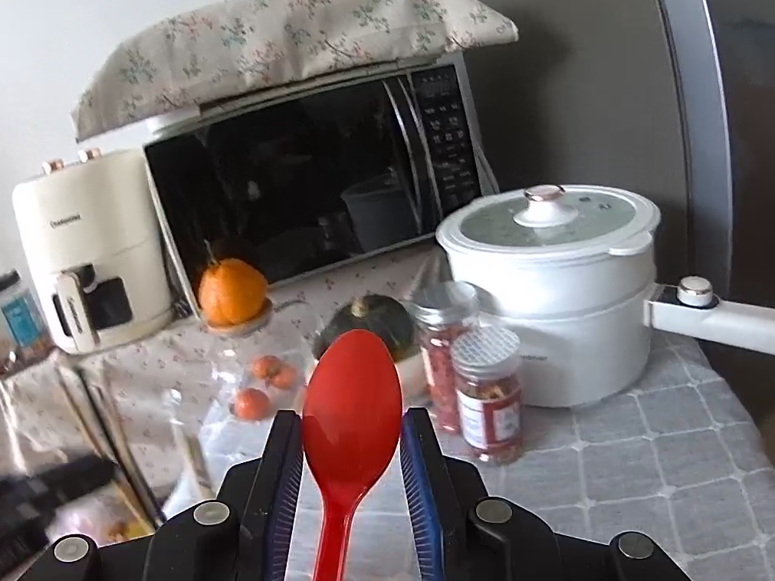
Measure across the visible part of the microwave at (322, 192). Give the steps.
Physical size: about 24.8 cm
Edges: (297, 90), (340, 265)
Size in pixels = sqrt((340 - 297)^2 + (265 - 90)^2) = 180 px
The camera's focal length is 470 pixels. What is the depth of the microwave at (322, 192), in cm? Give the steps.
Depth = focal length * physical size / size in pixels = 470 * 24.8 / 180 = 64.8 cm
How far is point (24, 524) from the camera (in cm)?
13.3
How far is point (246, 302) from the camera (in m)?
0.515
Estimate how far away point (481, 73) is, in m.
0.852
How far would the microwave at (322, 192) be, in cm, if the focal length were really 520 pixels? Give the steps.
Depth = focal length * physical size / size in pixels = 520 * 24.8 / 180 = 71.6 cm
